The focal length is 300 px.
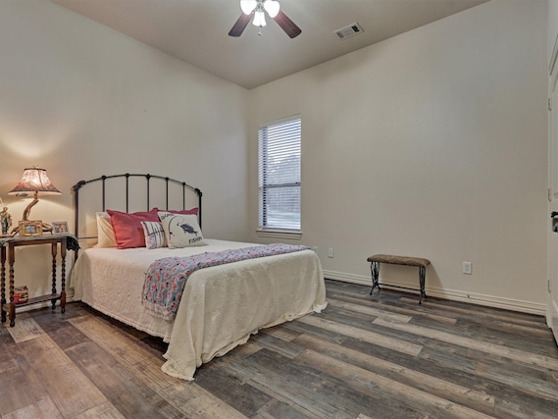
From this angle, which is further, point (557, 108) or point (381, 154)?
point (381, 154)

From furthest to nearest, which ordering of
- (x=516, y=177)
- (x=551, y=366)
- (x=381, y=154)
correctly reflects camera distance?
1. (x=381, y=154)
2. (x=516, y=177)
3. (x=551, y=366)

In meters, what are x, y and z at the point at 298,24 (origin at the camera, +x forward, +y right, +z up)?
(3.29, 0.22, 2.05)

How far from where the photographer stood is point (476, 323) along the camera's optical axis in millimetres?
2480

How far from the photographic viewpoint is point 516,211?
2.75m

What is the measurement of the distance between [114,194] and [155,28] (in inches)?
76.7

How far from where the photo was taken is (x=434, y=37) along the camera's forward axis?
10.5ft

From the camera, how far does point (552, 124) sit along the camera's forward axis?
226cm

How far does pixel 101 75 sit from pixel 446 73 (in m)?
3.78

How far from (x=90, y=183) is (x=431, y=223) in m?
3.78

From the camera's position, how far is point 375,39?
11.7ft

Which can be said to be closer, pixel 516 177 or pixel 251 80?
pixel 516 177

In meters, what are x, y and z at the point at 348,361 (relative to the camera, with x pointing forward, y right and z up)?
(1.91, 0.45, -0.98)

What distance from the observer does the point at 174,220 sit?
326cm

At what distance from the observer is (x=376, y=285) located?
11.5 ft

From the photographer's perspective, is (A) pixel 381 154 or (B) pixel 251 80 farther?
(B) pixel 251 80

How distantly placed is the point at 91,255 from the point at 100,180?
0.92 meters

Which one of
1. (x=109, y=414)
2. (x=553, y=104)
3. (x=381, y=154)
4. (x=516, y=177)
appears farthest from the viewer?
(x=381, y=154)

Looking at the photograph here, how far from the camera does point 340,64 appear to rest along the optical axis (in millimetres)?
3965

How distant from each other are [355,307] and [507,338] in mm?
1212

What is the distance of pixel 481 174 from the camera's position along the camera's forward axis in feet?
9.62

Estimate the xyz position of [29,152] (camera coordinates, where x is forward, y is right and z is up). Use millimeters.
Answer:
(2921, -2375, 544)

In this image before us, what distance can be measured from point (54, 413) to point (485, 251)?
3.51 m
